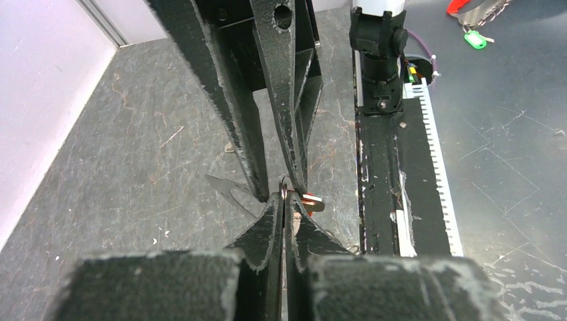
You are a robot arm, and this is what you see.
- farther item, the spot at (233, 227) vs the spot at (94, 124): spot at (94, 124)
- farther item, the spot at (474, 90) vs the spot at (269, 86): spot at (474, 90)
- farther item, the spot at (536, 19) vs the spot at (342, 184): spot at (536, 19)
